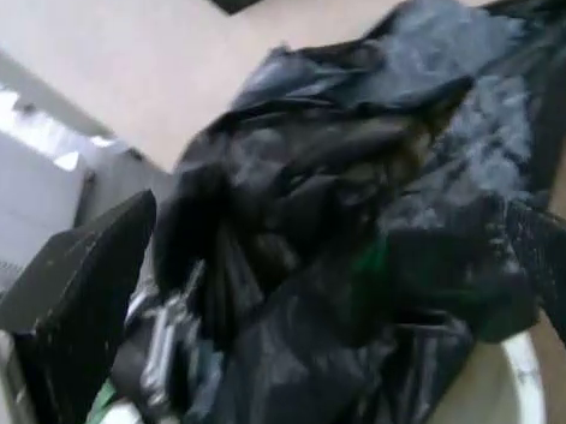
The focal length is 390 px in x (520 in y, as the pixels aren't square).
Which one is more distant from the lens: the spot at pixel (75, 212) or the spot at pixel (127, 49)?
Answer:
The spot at pixel (75, 212) is the farther one.
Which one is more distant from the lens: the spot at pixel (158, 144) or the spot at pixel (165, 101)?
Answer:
The spot at pixel (158, 144) is the farther one.
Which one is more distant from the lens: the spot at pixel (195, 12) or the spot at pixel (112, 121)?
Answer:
The spot at pixel (112, 121) is the farther one.
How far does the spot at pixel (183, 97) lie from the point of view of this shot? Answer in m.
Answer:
Somewhere near 0.668 m.
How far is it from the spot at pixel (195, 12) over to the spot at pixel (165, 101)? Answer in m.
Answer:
I'd say 0.193 m.
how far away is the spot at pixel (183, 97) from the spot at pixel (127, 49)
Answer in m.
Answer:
Roughly 0.110 m.
